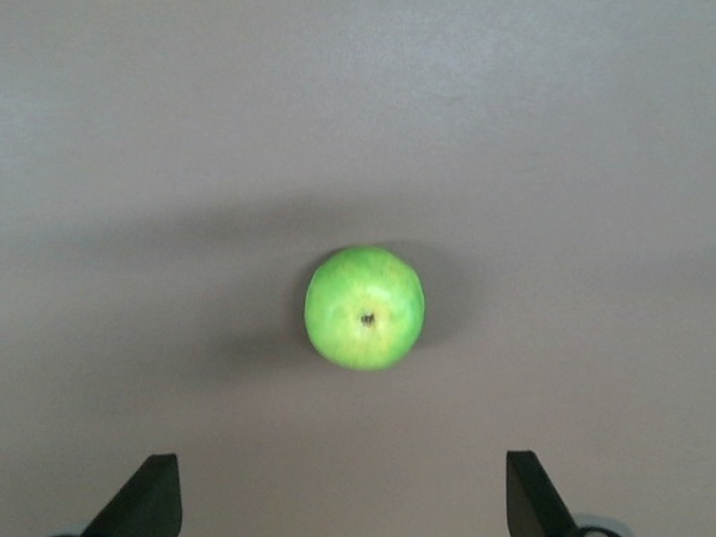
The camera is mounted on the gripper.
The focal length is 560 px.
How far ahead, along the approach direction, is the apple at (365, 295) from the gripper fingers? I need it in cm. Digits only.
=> 17.9
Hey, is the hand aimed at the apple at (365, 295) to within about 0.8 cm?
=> no
